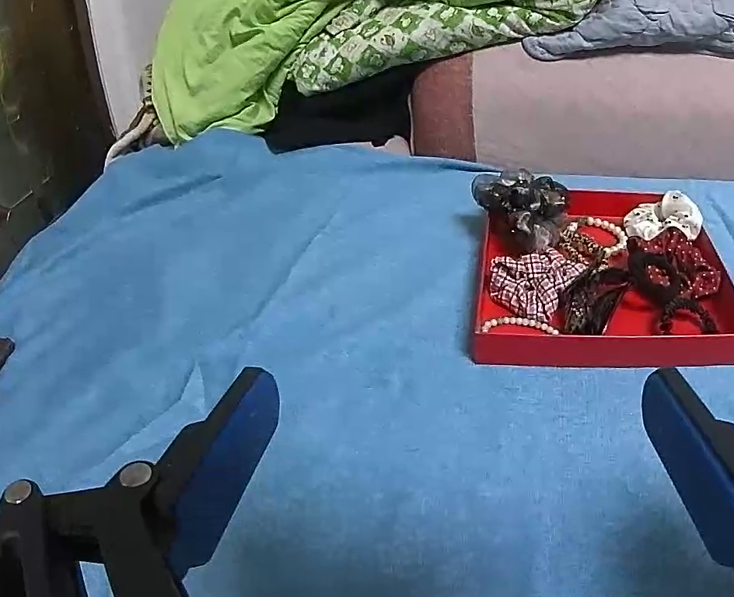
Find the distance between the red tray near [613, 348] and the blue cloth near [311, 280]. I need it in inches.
11.4
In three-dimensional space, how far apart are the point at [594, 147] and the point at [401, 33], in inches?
12.9
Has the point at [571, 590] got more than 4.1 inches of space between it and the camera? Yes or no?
Yes
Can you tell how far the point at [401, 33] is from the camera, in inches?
24.2
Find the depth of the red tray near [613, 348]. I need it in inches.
12.9
